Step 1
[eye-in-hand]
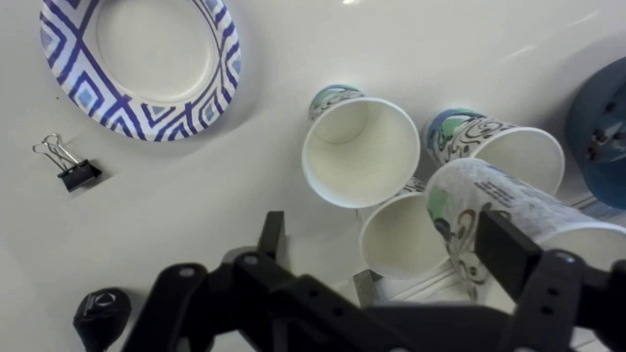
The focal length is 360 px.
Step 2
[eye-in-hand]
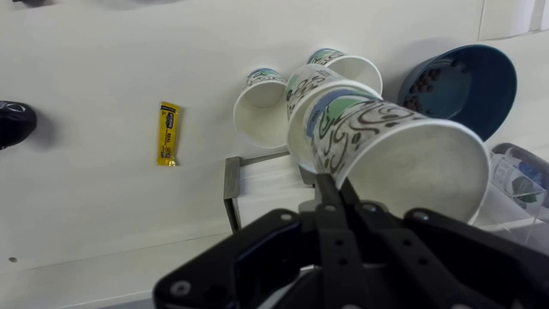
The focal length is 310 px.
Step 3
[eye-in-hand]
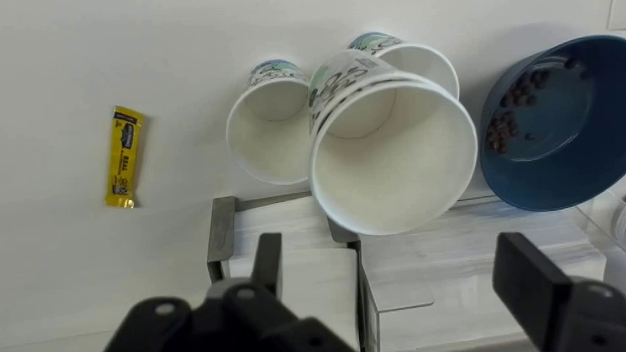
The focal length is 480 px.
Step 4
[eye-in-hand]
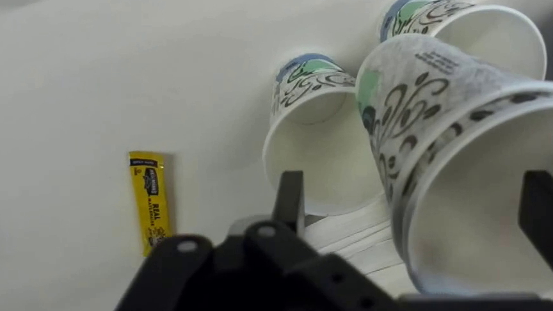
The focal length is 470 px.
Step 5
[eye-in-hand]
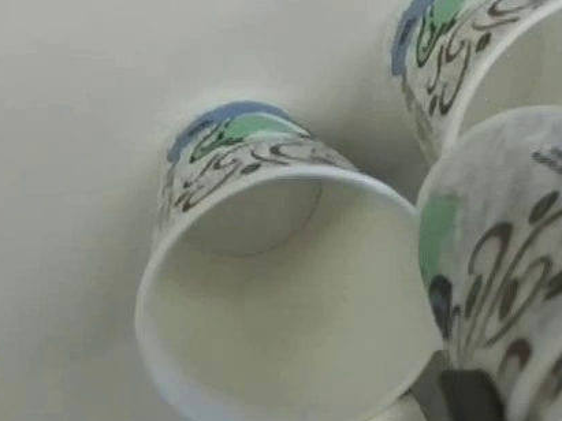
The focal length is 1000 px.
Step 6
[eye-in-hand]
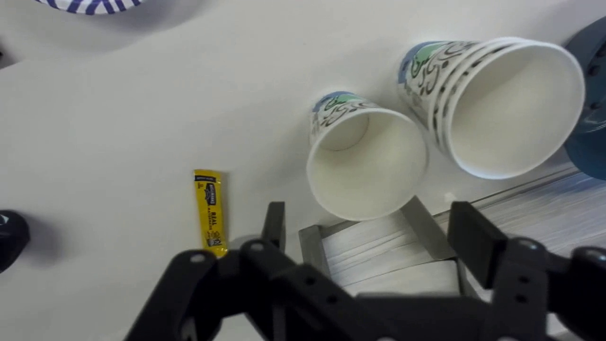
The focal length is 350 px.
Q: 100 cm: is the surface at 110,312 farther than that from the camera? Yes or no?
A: no
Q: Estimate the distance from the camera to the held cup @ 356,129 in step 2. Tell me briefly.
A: 16.7 cm from the camera.
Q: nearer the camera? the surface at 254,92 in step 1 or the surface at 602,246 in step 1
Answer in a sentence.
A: That's the surface at 602,246 in step 1.
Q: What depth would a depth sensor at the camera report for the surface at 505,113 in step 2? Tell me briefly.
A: 46.7 cm.
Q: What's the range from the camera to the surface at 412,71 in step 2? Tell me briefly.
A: About 47.3 cm from the camera.
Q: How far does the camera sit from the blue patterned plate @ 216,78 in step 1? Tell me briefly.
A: Roughly 31.9 cm.
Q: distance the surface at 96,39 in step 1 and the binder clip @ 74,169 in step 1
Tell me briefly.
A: Just about 12.8 cm.
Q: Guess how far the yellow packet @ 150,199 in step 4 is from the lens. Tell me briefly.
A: Somewhere near 40.5 cm.
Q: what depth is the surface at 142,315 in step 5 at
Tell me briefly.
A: 26.8 cm or so.
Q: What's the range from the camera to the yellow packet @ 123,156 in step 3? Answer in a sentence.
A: The yellow packet @ 123,156 in step 3 sits about 47.0 cm away.
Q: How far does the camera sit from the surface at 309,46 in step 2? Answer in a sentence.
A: The camera is 44.6 cm from the surface at 309,46 in step 2.
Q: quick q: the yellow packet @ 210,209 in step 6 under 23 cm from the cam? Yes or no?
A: no
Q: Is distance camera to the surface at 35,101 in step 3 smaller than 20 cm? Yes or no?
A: no
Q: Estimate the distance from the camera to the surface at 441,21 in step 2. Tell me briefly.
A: 44.8 cm from the camera.
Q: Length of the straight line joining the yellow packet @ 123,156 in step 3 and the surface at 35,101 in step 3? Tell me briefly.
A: About 9.0 cm, straight-line.
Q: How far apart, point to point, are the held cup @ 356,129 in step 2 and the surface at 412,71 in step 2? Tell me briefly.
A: ~36.5 cm
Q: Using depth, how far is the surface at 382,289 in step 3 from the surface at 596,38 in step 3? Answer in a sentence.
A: That's roughly 28.5 cm.
